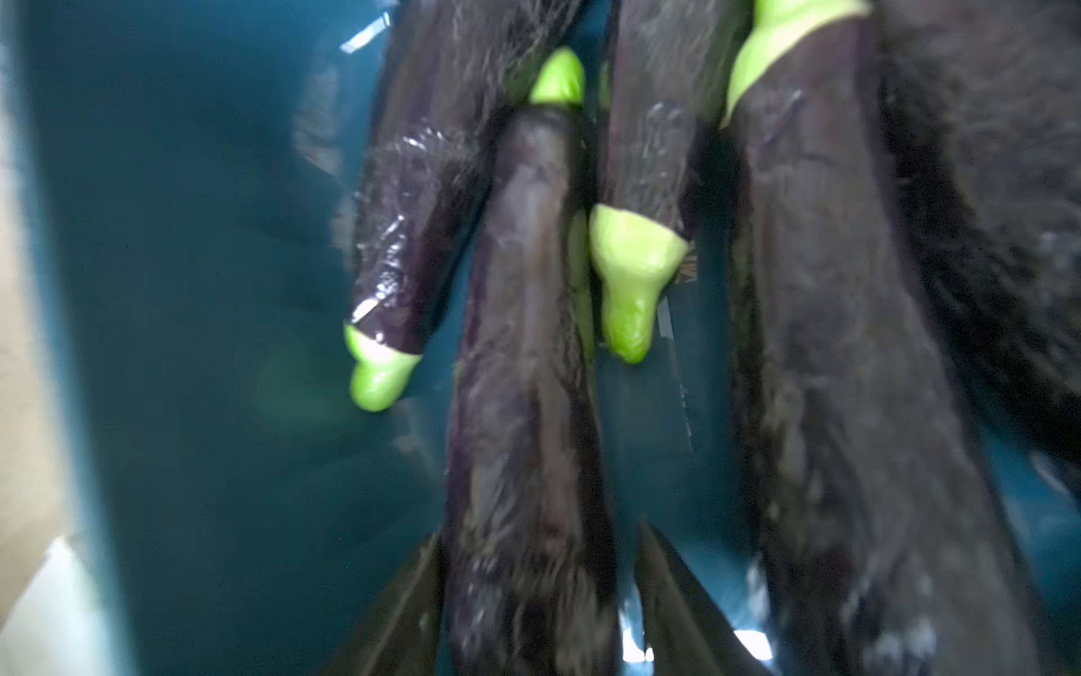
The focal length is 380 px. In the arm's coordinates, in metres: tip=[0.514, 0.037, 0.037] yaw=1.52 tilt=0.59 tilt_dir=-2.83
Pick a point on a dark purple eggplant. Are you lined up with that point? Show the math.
Dark purple eggplant: at (467, 52)
Spot straight below the gripper: (540, 553)
Offset right in the picture ~ -0.013 m
Offset up in the picture ~ 0.111 m
Picture right, in the arm's axes = (cos(yaw), sin(yaw)) = (cos(1.52), sin(1.52)) = (0.051, 0.999)
Picture up, in the arm's axes = (-sin(yaw), cos(yaw)) = (-0.999, 0.051)
Move = offset right * picture right + offset up * picture up = -0.013 * (0.051, 0.999) + 0.111 * (-0.999, 0.051) = (-0.112, -0.007) m
Goal = tip + move = (0.514, 0.037) + (-0.112, -0.007) = (0.402, 0.030) m
Distance to move = sqrt((-0.112)**2 + (-0.007)**2) = 0.112 m
Lined up (within 0.02 m)? 0.112 >= 0.02, so no
